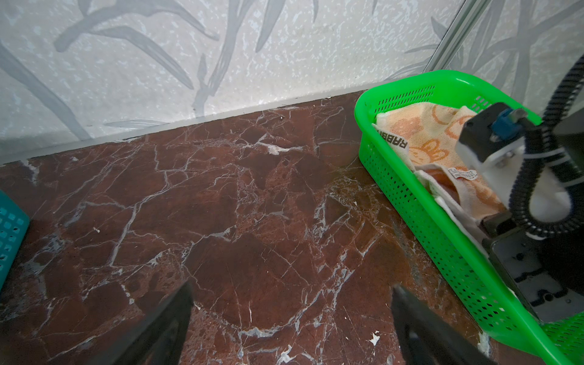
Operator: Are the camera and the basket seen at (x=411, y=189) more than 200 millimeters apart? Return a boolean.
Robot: True
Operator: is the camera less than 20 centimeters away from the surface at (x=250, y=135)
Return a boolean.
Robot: False
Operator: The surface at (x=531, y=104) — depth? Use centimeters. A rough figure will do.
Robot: 41 centimeters.
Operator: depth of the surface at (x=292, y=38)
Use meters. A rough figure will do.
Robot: 0.38 meters.
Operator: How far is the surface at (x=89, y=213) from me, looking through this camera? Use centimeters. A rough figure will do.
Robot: 29 centimeters.
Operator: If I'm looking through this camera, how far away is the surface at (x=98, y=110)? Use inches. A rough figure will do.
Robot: 14 inches.
